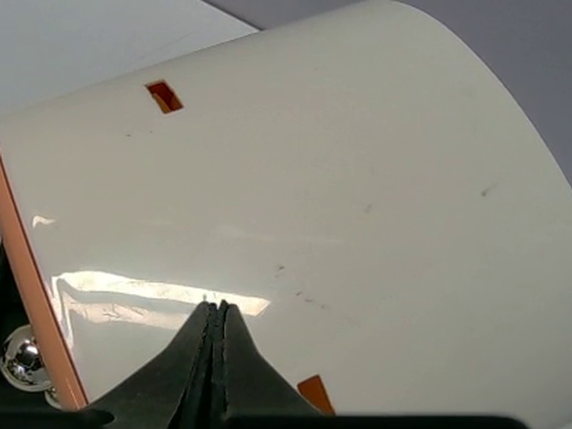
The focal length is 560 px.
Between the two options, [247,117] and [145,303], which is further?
[247,117]

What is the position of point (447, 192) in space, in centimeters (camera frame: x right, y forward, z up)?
(5.0, 18.0, 0.7)

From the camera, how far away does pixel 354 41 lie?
203mm

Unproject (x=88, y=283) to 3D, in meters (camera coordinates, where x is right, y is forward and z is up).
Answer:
(-0.053, 0.146, -0.019)

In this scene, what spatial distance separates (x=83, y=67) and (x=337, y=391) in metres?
0.404

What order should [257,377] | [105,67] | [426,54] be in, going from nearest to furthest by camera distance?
[257,377] → [426,54] → [105,67]

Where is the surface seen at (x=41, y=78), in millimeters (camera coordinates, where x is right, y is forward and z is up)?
(-205, 459, 114)

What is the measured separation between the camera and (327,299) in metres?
0.160

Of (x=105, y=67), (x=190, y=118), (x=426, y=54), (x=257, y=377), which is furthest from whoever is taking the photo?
(x=105, y=67)

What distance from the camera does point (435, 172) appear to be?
0.594 feet

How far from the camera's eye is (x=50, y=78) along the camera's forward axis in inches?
18.11

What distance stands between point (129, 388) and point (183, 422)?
17 mm

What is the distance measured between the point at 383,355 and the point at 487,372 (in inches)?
1.41

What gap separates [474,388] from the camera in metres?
0.172

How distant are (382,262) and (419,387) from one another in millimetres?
39

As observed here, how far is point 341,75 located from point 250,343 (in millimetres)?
109

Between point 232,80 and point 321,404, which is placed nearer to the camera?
point 321,404

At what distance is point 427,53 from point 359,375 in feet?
0.378

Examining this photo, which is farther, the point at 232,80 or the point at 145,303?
the point at 232,80

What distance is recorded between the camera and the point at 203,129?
0.566 feet

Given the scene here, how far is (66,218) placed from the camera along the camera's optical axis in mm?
152

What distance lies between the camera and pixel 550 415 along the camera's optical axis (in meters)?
0.181

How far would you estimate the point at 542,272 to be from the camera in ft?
0.588
